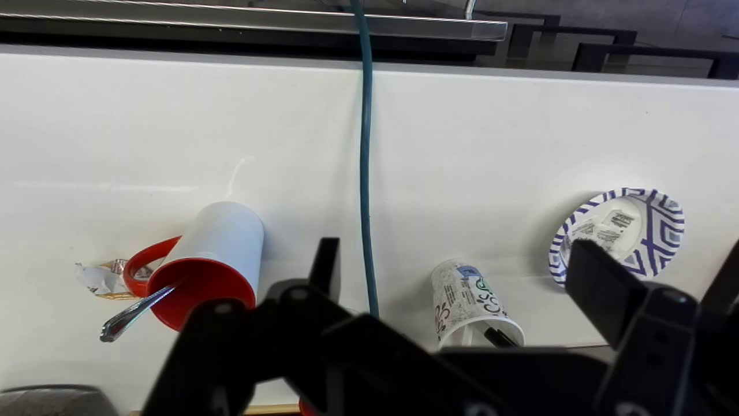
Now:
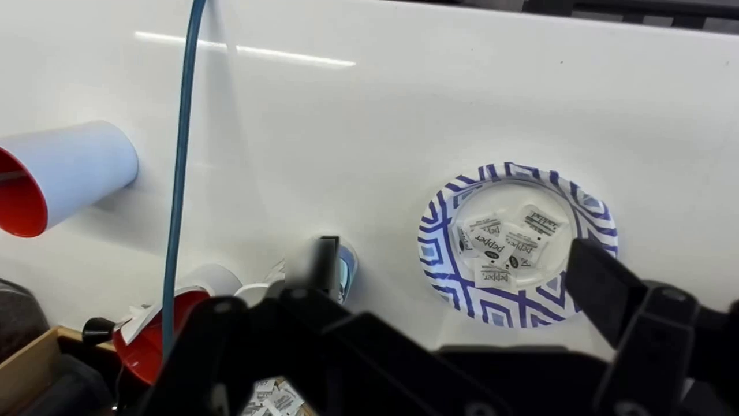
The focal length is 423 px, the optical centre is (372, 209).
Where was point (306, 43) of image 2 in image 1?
[454, 114]
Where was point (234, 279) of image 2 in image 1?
hidden
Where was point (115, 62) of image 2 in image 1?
[250, 145]
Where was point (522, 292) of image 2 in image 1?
hidden
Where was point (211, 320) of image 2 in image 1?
on the gripper
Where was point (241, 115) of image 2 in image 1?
[385, 177]
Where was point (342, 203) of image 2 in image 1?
[469, 233]
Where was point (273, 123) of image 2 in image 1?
[415, 180]
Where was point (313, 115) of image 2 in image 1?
[453, 169]
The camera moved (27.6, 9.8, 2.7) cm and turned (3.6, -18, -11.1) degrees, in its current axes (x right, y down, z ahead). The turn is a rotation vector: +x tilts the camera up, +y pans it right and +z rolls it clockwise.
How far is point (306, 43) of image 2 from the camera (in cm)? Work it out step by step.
In image 1: (454, 114)
Lens distortion: small
Without the rotation = (454, 114) rotated by (-3.6, 18, 11.1) degrees = (621, 165)
Disparity in x = 621 - 306 = 315 px
Pixels from centre = 621 - 372 = 249 px
Depth = (focal length × move right - pixels from centre × move ahead) / disparity = (423 × 27.6 - 249 × 2.7) / 315 = (11674.8 - 672.3) / 315 = 11002.5 / 315 = 34.9 cm
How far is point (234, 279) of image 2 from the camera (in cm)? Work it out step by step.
In image 1: hidden, so can't triangulate
Estimated depth ≈ 48.2 cm
